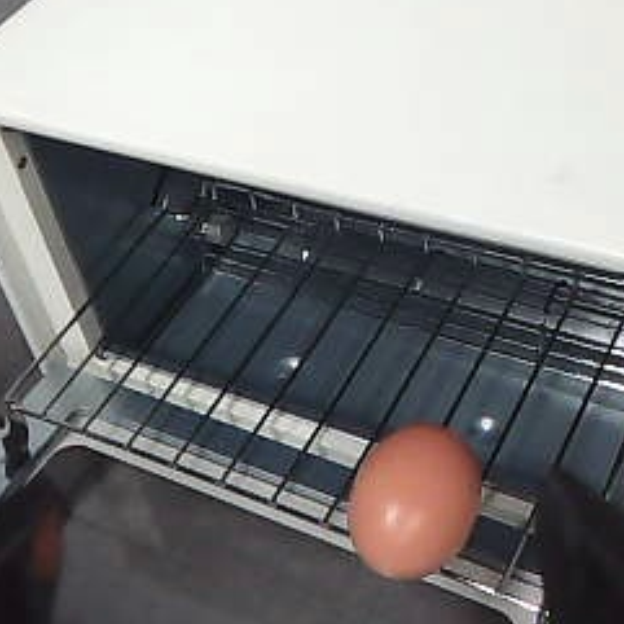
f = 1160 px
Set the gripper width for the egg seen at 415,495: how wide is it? 4.7 cm
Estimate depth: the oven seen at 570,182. 36.3 cm
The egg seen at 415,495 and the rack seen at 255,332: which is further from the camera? the rack
